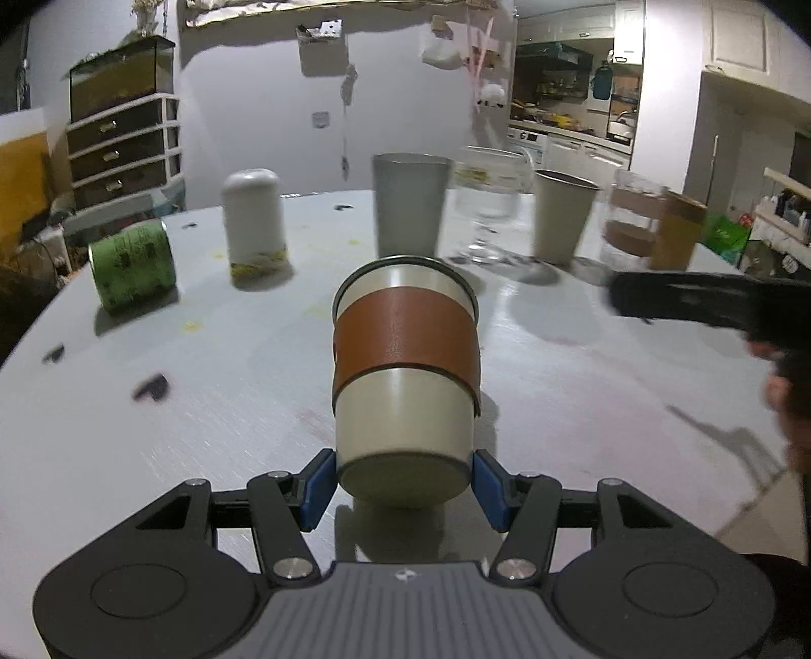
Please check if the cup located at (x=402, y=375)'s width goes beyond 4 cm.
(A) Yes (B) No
A
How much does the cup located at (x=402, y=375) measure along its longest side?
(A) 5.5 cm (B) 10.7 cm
B
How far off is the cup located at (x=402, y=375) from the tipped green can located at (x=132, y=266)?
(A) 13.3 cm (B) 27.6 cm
B
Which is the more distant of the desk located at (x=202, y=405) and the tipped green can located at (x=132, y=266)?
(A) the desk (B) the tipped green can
B
